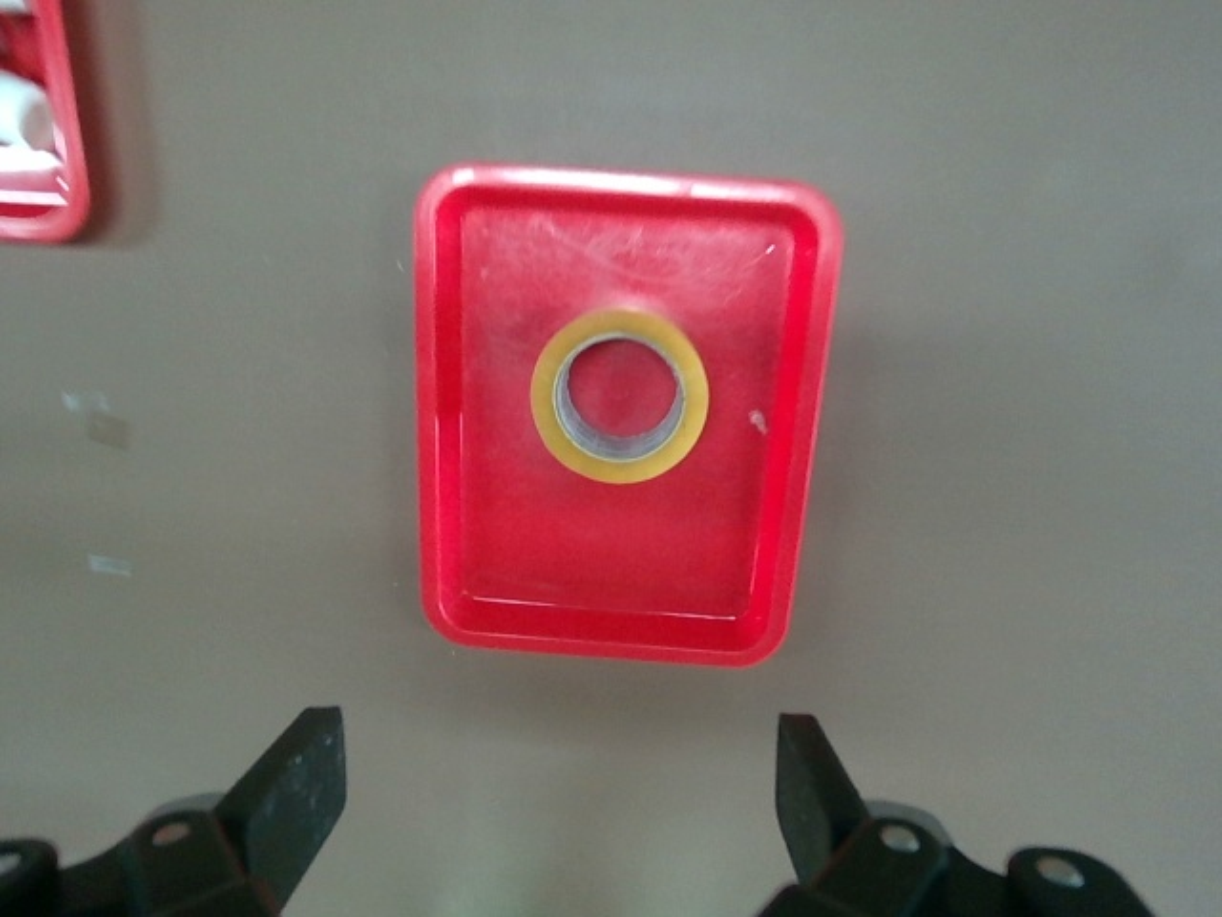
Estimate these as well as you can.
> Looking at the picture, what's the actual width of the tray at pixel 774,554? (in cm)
26.6 centimetres
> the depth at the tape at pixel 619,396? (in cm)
51.6 centimetres
